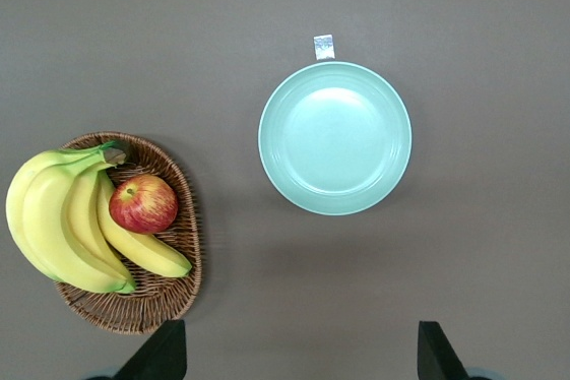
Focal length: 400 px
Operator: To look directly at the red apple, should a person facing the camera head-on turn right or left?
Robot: Right
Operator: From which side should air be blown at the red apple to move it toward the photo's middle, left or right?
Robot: Left
